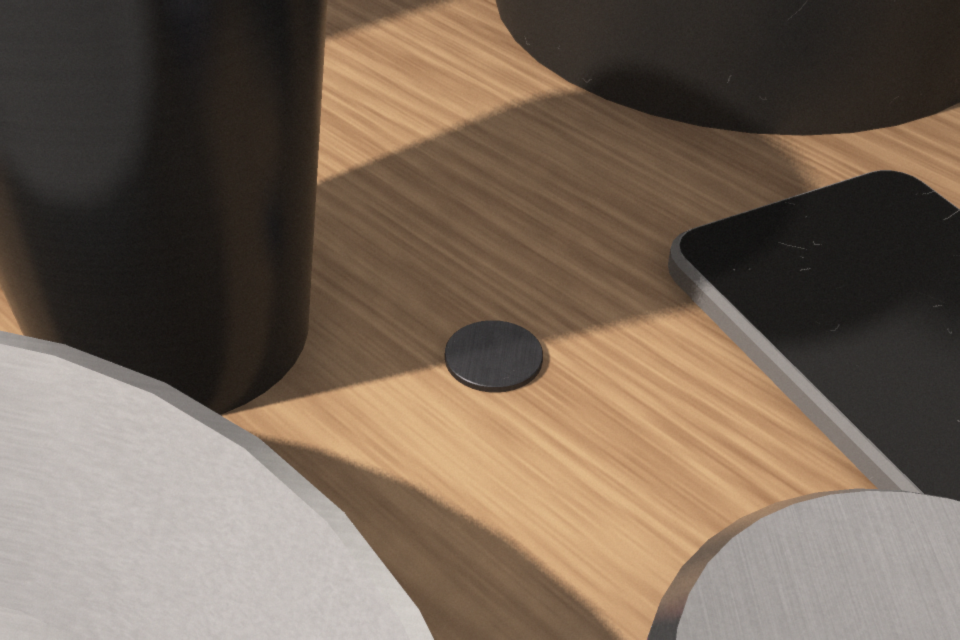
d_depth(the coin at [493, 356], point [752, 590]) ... 9 cm
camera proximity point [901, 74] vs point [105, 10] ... Point [105, 10]
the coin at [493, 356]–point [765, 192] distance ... 10 cm
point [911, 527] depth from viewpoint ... 20 cm
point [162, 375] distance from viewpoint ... 25 cm
